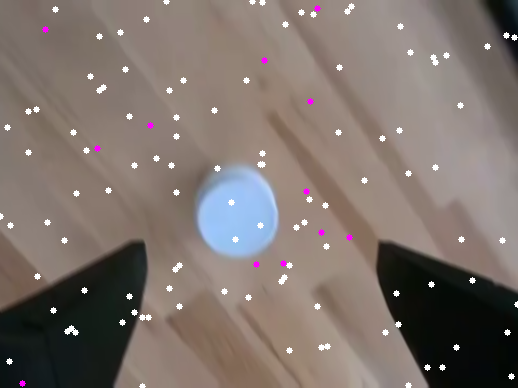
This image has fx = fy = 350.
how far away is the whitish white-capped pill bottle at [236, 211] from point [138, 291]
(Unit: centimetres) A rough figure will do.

~7 cm

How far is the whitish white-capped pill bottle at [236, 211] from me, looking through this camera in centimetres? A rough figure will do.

~15 cm

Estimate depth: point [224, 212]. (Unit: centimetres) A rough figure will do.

~15 cm

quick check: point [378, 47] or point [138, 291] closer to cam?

point [138, 291]

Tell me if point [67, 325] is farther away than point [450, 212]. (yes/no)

no

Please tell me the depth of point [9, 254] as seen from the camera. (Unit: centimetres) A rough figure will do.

~22 cm

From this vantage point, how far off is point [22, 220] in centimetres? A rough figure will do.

~21 cm

